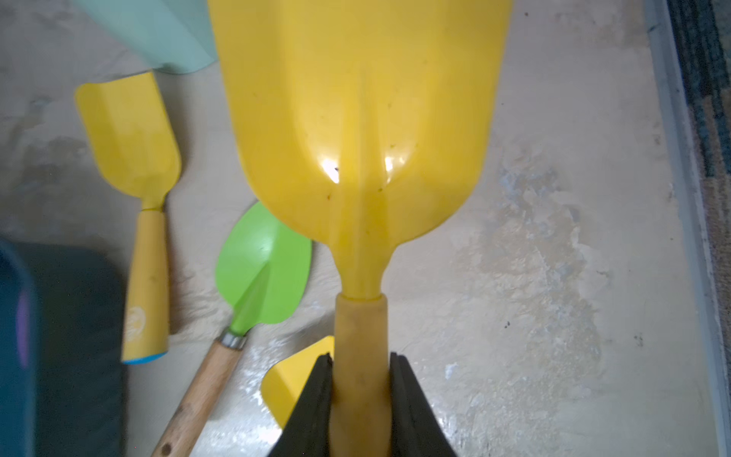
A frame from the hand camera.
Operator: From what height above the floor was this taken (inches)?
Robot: 8.3 inches
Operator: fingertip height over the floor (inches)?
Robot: 4.4 inches
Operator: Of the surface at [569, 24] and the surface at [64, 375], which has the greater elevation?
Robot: The surface at [64, 375]
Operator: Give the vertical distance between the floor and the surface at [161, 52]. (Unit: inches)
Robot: 0.6 inches
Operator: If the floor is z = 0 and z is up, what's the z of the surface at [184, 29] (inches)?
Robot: 1.3 inches
